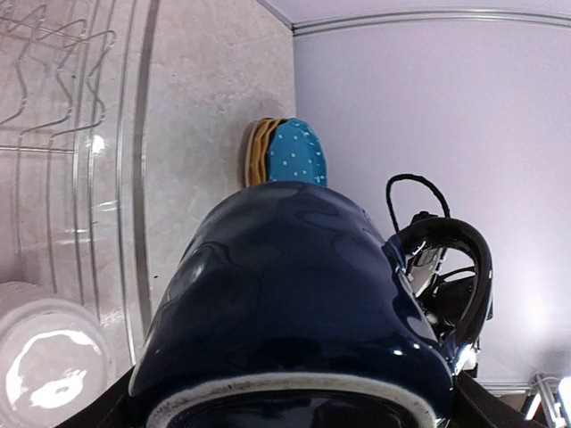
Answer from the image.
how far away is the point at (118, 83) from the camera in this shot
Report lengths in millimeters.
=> 295 mm
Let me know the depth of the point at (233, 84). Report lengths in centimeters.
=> 50.2 cm
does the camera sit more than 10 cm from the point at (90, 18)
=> yep
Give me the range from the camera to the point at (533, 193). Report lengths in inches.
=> 23.7 in
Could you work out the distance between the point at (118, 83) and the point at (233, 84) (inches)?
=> 9.5 in
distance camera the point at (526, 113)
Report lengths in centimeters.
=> 58.1 cm
